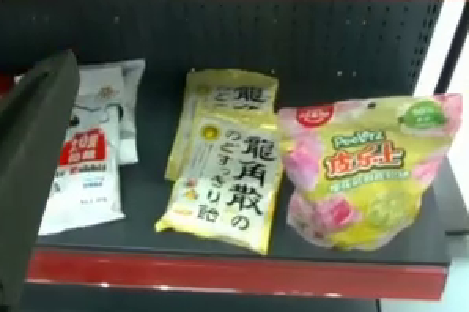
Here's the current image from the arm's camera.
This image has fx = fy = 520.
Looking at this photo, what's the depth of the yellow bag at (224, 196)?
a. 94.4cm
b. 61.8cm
b.
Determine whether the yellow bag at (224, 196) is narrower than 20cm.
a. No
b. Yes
b.
